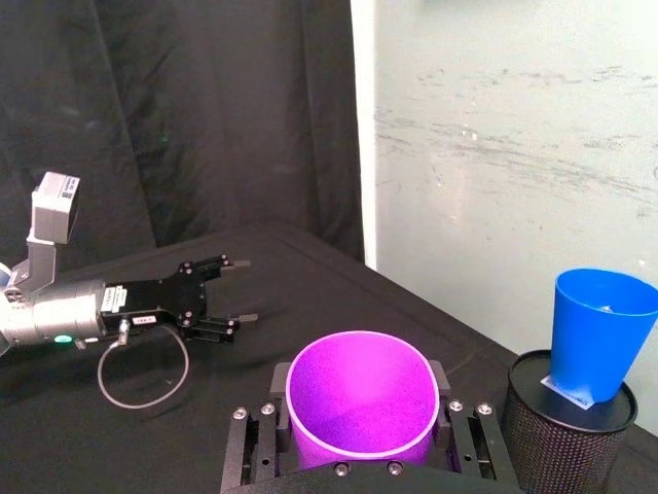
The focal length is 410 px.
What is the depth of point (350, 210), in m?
1.06
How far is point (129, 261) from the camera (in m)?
0.78
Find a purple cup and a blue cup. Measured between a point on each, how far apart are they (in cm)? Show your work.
Purple cup: pixel (362, 390), depth ~ 16.7 cm
Blue cup: pixel (609, 324), depth ~ 25.4 cm
Gap across the image ~ 16.4 cm
Depth gap = 25.4 - 16.7 = 8.7 cm
Total distance = sqrt(gap across the image**2 + depth gap**2) = sqrt(16.4**2 + 8.7**2) = 18.6 cm
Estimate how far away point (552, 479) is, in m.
0.29
